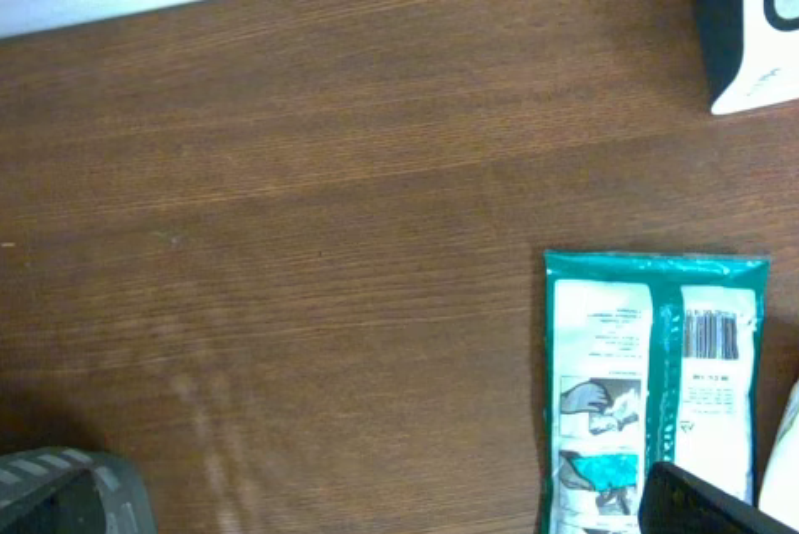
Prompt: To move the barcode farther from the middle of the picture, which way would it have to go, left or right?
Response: right

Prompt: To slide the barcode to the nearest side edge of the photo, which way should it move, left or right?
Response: right

